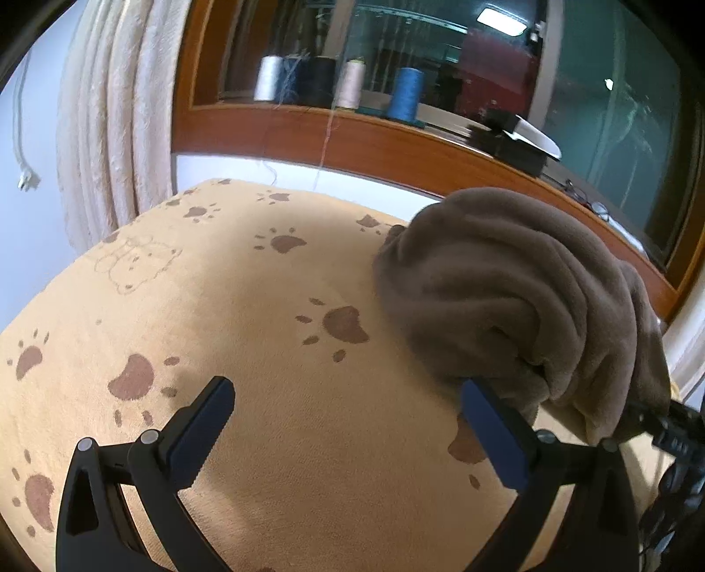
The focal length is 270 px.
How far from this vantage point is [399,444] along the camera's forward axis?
0.149 meters

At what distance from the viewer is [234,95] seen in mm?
453

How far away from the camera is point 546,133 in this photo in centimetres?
38.8

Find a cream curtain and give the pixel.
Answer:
(115,132)

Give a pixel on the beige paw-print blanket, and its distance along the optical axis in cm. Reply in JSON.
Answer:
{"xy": [247, 308], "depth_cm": 21.5}

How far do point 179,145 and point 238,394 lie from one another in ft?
1.957

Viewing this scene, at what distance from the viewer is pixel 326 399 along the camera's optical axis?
0.167 m

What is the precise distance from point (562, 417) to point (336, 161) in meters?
0.494

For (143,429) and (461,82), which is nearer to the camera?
(143,429)

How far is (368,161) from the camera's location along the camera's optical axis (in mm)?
428

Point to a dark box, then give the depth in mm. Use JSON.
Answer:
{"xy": [516, 145], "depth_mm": 338}

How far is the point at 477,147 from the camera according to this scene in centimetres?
39.9

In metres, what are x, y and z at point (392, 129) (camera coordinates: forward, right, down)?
(0.385, 0.073, -0.283)

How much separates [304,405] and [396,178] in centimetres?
40.8

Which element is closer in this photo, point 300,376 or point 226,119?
point 300,376

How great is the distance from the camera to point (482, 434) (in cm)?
8.2

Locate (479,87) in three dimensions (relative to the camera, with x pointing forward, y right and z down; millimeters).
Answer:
(386, 274, -444)

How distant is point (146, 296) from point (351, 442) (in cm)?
21.1

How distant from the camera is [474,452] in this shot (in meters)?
0.149

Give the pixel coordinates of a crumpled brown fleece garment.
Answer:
(507, 290)

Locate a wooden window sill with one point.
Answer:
(397, 145)

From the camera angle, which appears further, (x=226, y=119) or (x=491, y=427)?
(x=226, y=119)
